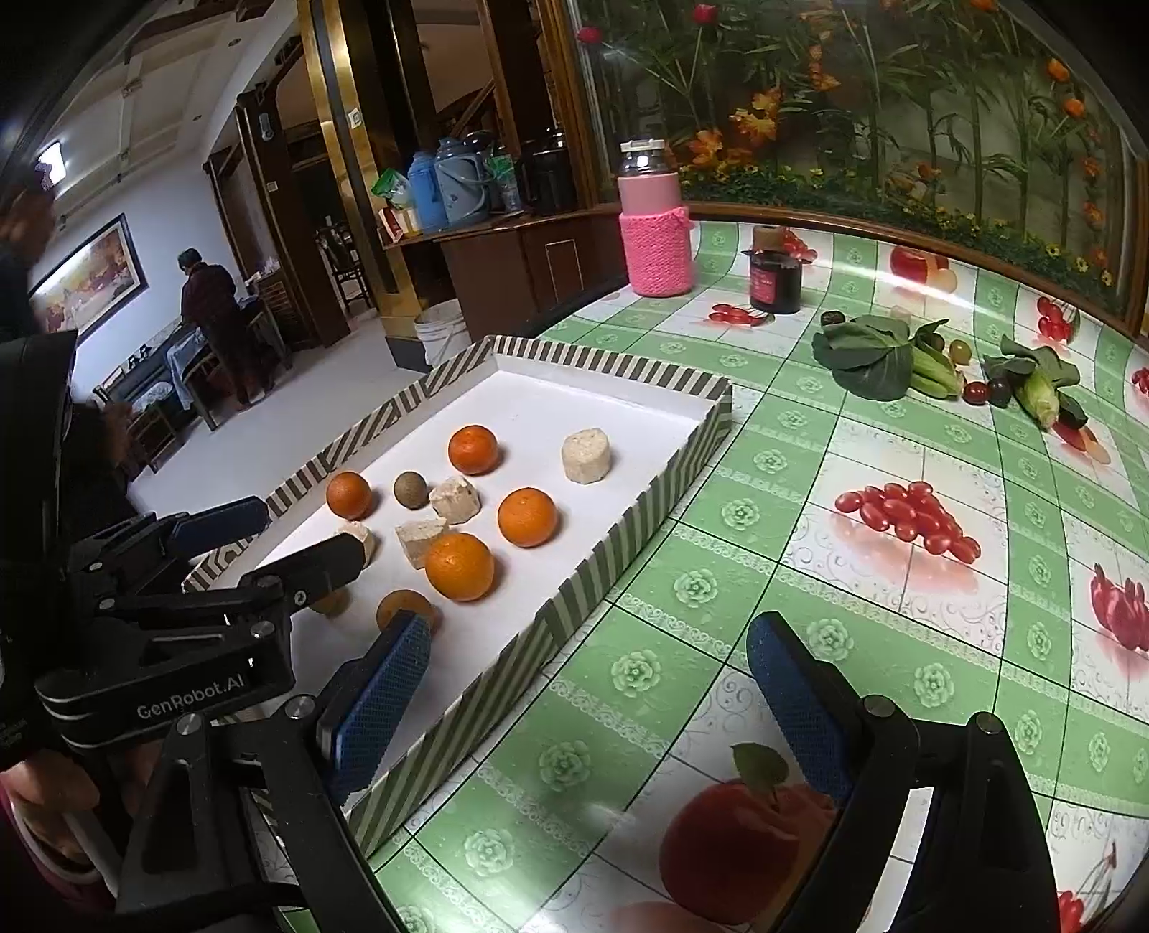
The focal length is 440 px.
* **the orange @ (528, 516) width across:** 3.0 cm.
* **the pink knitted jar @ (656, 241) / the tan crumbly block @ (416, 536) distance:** 38.7 cm.
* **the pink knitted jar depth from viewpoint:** 41.4 cm.
